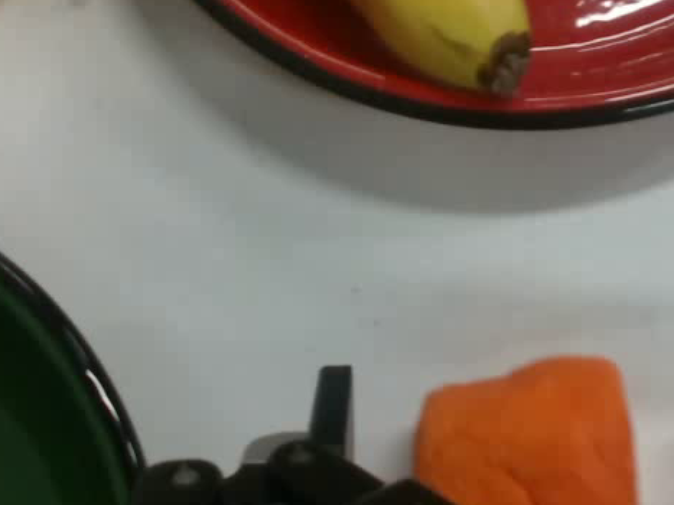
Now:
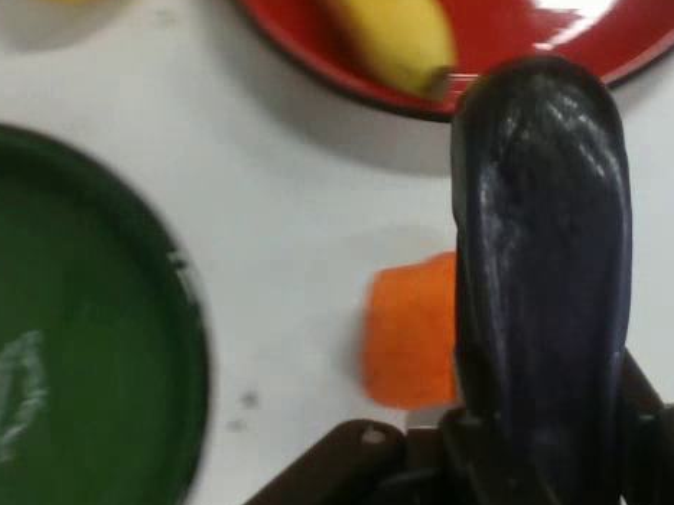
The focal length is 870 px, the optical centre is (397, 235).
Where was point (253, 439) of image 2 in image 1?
out of view
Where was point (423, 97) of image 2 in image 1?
[482, 89]
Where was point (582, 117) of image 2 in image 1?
out of view
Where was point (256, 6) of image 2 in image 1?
out of view
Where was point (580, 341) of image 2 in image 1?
out of view
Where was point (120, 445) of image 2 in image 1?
out of view
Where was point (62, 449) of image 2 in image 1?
out of view
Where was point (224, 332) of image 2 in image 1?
hidden
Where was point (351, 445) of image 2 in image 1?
on the gripper
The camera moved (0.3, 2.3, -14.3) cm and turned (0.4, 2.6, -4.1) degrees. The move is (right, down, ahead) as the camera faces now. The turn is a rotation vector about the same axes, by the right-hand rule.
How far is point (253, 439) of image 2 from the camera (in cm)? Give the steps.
Match in image 1: out of view, so can't triangulate
Depth ≈ 36.3 cm
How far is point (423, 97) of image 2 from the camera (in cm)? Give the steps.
Match in image 1: (482, 89)
Lens distortion: small
Corrected for the turn = (482, 89) rotated by (-0.4, -2.6, 4.1) degrees = (452, 101)
Shift in x = 452 − 423 = 29 px
Pixels from centre = 452 − 397 = 55 px
Depth = (focal length × move right − pixels from centre × move ahead) / shift = (870 × 0.3 − 55 × (-14.3)) / 29 = (261 − (-786.5)) / 29 = 1047.5 / 29 = 36.1 cm
